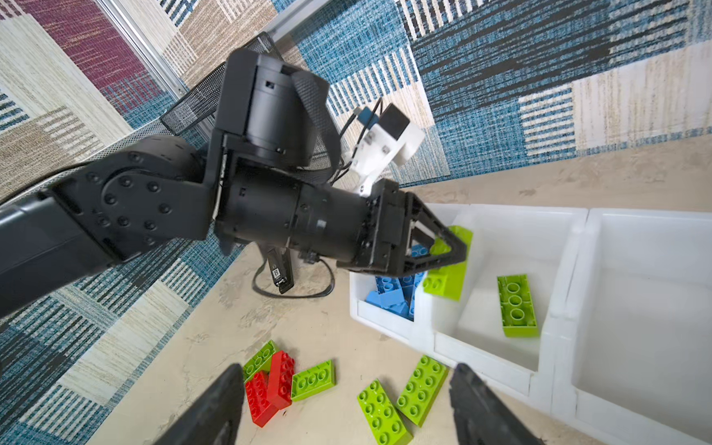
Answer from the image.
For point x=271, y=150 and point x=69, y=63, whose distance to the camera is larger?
Point x=69, y=63.

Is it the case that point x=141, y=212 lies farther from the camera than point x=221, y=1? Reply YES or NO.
NO.

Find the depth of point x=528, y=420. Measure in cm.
25.4 centimetres.

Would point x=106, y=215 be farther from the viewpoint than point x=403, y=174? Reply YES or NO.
NO.

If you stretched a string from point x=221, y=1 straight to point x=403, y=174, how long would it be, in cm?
50.8 centimetres.

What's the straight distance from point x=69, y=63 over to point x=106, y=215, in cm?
74.6 centimetres.

